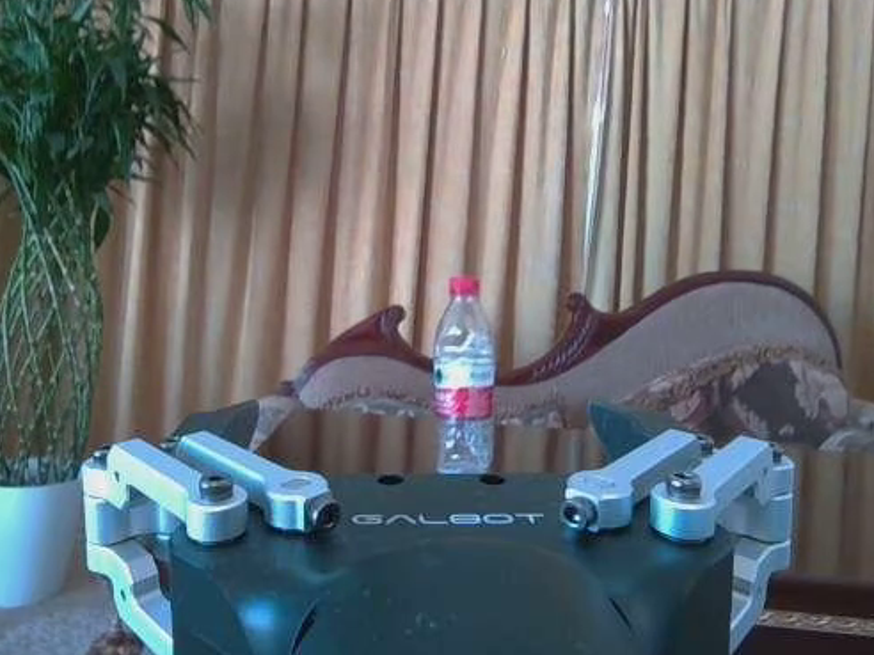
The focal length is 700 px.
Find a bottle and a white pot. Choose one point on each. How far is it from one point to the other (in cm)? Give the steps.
Bottle: pixel (464, 339), depth ≈ 73.1 cm
White pot: pixel (22, 526), depth ≈ 192.8 cm
Gap in the image plane ≈ 129.1 cm
Depth gap = 192.8 - 73.1 = 119.7 cm
Distance = sqrt(gap in the image plane^2 + depth gap^2) = sqrt(129.1^2 + 119.7^2) = 176.1 cm
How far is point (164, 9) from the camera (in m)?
2.73
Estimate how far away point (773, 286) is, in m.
2.11
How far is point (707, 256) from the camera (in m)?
2.68
